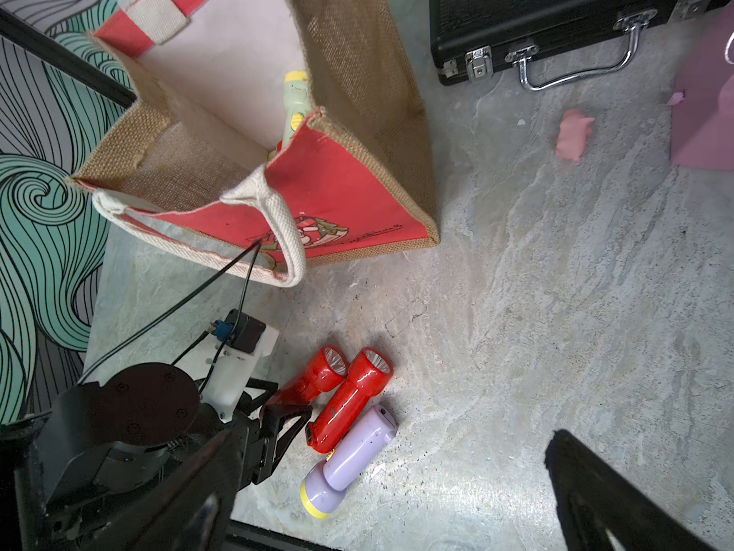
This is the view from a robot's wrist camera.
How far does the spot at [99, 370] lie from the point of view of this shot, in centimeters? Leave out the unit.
59.8

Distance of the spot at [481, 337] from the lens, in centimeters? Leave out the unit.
33.0

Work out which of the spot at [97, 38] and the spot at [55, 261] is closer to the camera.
spot at [97, 38]

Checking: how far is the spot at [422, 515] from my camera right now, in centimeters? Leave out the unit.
32.5

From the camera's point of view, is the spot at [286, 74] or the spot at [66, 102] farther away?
spot at [66, 102]

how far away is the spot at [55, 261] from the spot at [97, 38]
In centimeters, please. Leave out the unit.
54.3

